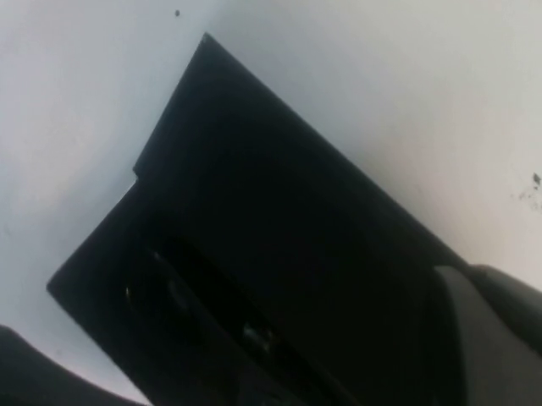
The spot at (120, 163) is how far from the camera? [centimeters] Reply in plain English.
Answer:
Measured from the camera, the spot at (120, 163) is 28.6 cm away.
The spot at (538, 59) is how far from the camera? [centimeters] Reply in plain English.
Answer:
Measured from the camera, the spot at (538, 59) is 23.5 cm away.
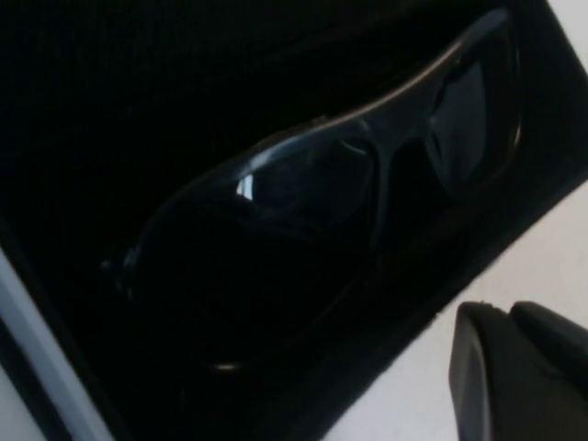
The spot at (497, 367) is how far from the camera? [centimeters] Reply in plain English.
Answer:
Measured from the camera, the spot at (497, 367) is 8.4 cm away.
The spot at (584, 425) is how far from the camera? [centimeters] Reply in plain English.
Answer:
Measured from the camera, the spot at (584, 425) is 6.8 cm away.
